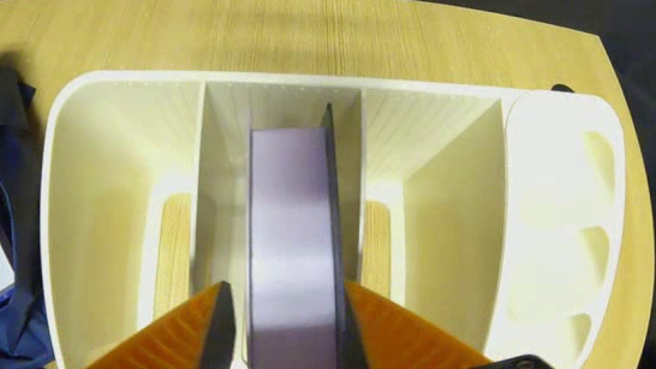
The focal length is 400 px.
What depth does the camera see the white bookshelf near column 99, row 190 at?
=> 23.0 centimetres.
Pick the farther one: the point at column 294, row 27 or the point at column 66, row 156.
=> The point at column 294, row 27.
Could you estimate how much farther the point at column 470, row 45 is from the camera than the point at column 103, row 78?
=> 25.0 centimetres.
